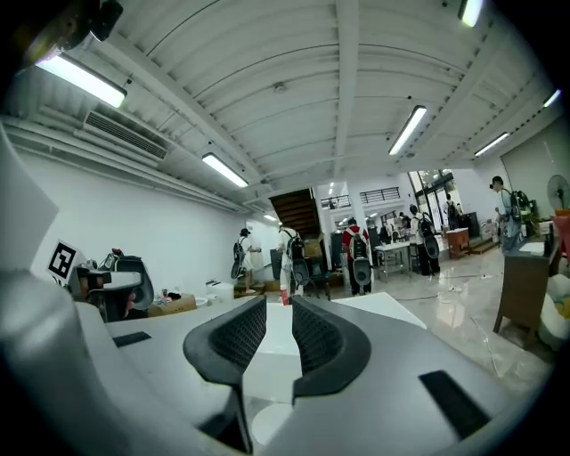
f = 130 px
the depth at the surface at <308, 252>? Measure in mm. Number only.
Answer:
3115
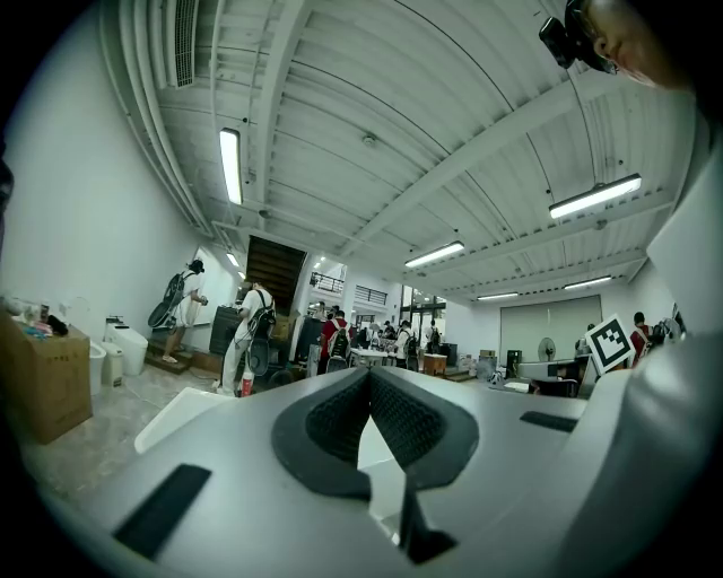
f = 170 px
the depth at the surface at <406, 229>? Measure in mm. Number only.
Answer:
2671
